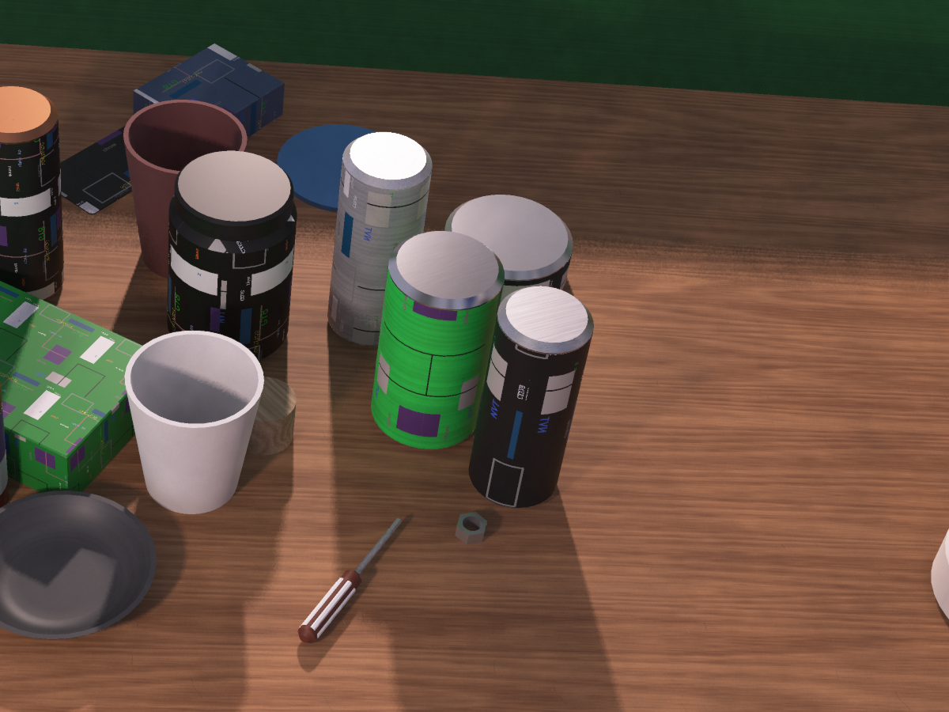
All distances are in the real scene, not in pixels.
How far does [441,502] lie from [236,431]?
0.141 meters

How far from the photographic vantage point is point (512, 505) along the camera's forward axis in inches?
41.25

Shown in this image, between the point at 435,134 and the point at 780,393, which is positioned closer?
the point at 780,393

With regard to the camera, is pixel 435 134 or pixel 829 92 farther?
pixel 829 92

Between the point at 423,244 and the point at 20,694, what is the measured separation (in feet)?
1.077

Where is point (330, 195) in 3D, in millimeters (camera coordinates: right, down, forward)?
(-98, -110, 1235)

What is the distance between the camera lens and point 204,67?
127.8cm

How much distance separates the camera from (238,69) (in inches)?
50.45

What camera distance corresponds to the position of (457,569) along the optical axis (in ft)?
3.337

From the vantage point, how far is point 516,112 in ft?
4.388

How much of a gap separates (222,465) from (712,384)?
334 mm

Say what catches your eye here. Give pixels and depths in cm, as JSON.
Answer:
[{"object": "can", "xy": [529, 395], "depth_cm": 98.7}]

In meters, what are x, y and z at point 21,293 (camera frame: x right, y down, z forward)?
(-0.269, -0.037, 1.073)

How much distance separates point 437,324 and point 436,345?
1.6cm

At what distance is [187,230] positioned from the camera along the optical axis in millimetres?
1045

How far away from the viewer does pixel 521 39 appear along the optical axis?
160.2 cm

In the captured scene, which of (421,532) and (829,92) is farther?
(829,92)

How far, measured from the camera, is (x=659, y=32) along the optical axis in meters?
1.607
